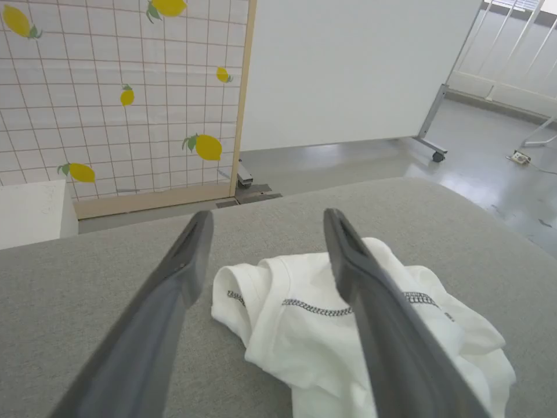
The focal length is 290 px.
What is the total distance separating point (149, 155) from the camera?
75.0 cm

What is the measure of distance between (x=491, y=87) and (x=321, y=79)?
264.3 cm

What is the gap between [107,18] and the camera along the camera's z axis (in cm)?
52.6

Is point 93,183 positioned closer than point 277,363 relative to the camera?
No

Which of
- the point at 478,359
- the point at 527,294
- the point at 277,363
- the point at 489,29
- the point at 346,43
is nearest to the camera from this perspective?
the point at 277,363

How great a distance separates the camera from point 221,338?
0.236m

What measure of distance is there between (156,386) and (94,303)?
0.226 meters

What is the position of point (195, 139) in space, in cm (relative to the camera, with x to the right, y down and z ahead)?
(-23.8, -19.8, 78.6)

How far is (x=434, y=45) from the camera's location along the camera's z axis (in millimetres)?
1230

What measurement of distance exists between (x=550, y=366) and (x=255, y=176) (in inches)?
38.97

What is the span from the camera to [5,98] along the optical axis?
519 millimetres

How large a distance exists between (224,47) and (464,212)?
631 millimetres

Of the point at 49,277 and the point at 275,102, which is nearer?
the point at 49,277

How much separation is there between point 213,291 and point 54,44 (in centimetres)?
61.0

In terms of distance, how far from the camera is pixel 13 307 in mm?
219

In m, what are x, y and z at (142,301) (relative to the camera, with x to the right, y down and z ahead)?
(-0.034, 0.023, 0.070)

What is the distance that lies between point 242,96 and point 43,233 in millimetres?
577

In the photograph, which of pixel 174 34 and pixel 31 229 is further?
pixel 174 34

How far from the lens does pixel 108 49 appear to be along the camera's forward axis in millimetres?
559

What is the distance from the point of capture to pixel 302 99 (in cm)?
107.8

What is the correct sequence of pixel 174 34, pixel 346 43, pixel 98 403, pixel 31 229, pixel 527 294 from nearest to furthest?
pixel 98 403 < pixel 527 294 < pixel 31 229 < pixel 174 34 < pixel 346 43

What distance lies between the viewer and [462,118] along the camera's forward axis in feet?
7.639

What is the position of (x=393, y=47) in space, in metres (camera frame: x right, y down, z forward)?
(0.457, -0.646, 1.131)
